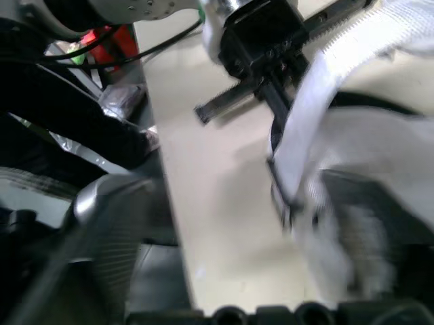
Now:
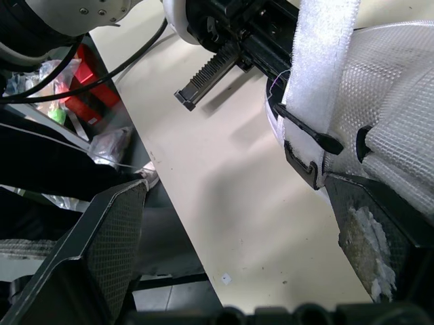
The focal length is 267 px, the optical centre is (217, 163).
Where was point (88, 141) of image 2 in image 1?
[101, 89]
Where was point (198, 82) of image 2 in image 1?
[216, 104]
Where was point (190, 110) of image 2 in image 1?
[205, 123]
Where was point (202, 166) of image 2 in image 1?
[203, 172]
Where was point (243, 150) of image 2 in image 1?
[240, 169]
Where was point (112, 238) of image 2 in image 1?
on the gripper
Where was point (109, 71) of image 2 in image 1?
[139, 51]
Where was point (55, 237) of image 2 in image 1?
[55, 176]
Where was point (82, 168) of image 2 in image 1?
[91, 117]
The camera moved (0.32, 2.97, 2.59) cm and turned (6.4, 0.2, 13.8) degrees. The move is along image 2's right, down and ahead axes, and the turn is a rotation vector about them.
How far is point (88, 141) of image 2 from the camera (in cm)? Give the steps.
In image 1: (101, 89)
Lens distortion: small
Without the rotation = (101, 89) rotated by (-6.4, -0.2, -13.8) degrees = (91, 149)
Shift in y = 149 - 141 = 8 px, too small to triangulate
Estimated depth ≈ 116.7 cm
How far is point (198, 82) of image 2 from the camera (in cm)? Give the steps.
In image 1: (216, 104)
Lens distortion: small
Without the rotation = (216, 104) rotated by (-6.4, -0.2, -13.8) degrees = (205, 136)
Shift in y = 136 - 82 = 54 px
Pixels from centre = 136 - 163 = -27 px
Depth = (focal length · move down - pixels from centre · move ahead) / shift = (267 · 2.97 - (-27) · 2.59) / 54 = (792.99 - (-69.93)) / 54 = 862.92 / 54 = 16.0 cm
